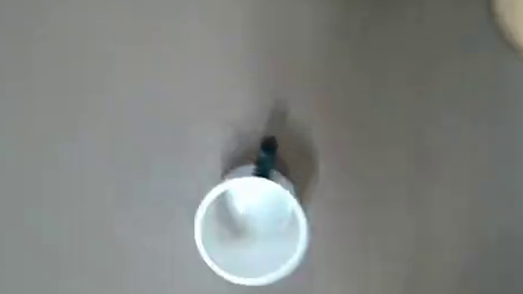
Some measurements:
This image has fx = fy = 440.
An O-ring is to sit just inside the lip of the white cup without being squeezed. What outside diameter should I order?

around 8.9 centimeters

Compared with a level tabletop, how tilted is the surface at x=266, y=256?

around 83 deg

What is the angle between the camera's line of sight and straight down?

around 8 deg

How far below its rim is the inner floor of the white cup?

around 7.6 centimeters

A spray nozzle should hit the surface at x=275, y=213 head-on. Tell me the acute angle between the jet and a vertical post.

around 5 deg

